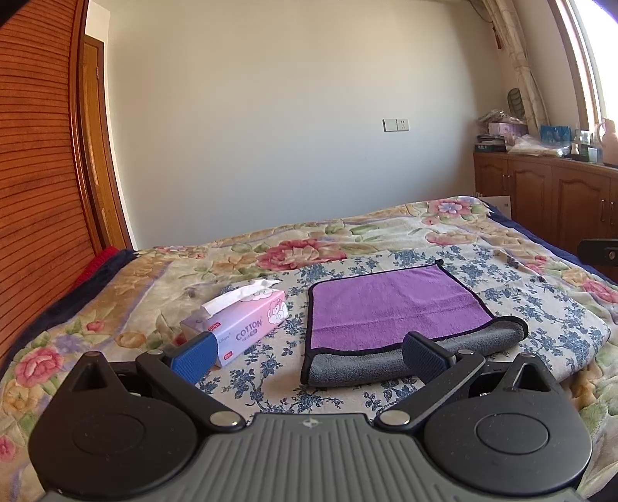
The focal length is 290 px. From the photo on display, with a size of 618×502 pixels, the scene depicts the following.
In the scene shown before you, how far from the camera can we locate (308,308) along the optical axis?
51.1cm

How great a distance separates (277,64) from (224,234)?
3.925ft

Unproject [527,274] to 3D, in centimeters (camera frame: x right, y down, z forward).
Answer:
(45.4, 1.5, 48.1)

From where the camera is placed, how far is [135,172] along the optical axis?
5.453 ft

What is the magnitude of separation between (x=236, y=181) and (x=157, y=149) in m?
0.623

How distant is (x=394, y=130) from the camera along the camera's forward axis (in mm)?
1678

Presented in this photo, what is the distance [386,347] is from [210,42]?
2.029 meters

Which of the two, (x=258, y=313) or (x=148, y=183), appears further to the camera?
(x=148, y=183)

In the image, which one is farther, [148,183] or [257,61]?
[148,183]

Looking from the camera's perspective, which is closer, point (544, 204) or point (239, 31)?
point (544, 204)

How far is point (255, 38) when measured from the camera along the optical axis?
1389 millimetres

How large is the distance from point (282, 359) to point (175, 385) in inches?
12.84

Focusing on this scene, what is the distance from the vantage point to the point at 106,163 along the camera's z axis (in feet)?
4.938

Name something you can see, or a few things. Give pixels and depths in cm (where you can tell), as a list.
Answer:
- wooden wardrobe (34, 193)
- pink tissue box (239, 326): 40.0 cm
- purple towel (389, 305): 47.4 cm

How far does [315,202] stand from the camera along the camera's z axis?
184.1 cm

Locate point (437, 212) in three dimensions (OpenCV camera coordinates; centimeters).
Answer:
(49.3, -21.4, 103.6)

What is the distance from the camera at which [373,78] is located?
5.055 ft

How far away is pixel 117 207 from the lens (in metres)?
1.645
